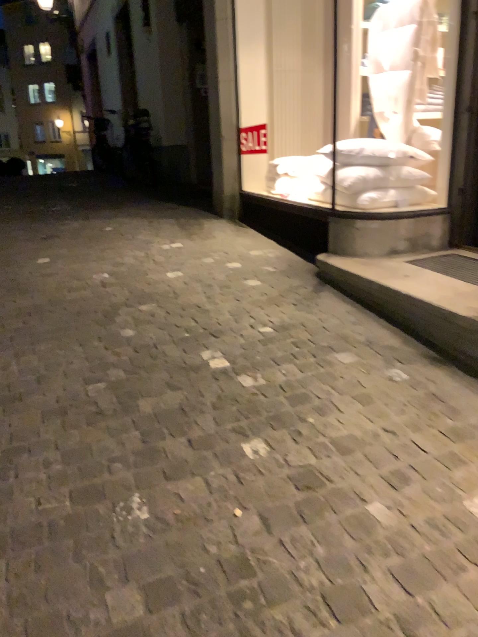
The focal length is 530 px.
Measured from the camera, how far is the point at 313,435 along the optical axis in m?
1.98

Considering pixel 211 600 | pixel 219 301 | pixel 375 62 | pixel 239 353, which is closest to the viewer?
pixel 211 600

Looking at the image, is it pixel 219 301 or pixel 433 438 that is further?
pixel 219 301

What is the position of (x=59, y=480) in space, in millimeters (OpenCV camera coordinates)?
(-600, 568, 1794)

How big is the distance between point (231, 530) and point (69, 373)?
1237 millimetres

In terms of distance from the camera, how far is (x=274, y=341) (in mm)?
2719

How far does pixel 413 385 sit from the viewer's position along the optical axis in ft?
7.50

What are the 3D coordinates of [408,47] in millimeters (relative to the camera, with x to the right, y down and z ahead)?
(1286, -1996, 4023)

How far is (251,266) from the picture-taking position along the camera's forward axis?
3934 millimetres

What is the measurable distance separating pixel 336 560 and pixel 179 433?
0.79m

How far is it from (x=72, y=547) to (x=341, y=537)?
770mm

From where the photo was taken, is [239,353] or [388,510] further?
[239,353]

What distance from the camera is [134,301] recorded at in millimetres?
3318

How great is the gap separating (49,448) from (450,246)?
285 cm

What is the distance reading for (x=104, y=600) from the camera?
137 centimetres

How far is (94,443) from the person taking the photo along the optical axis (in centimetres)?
198

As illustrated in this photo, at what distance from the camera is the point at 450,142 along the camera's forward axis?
3.45m

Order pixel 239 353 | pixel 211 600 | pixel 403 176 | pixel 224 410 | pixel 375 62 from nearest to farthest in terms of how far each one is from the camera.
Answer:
pixel 211 600 < pixel 224 410 < pixel 239 353 < pixel 403 176 < pixel 375 62

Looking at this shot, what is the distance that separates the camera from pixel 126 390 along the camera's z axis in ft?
7.60

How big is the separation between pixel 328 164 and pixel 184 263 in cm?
136

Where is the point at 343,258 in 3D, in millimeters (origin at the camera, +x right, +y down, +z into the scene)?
(718, -359, 3623)

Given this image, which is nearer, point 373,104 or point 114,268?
point 114,268

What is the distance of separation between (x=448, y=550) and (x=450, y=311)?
4.29 feet
